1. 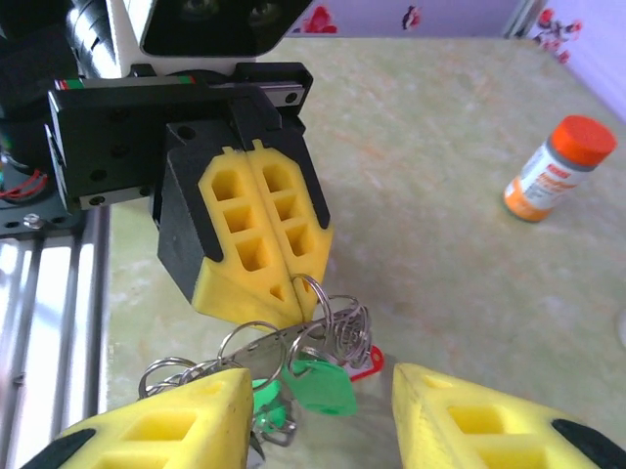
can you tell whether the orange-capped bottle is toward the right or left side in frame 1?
Right

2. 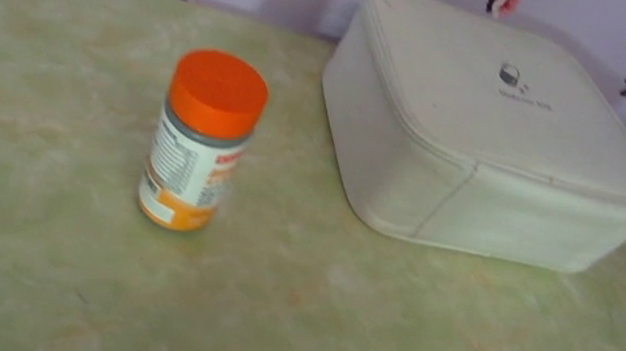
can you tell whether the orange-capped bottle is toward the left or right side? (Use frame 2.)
Left

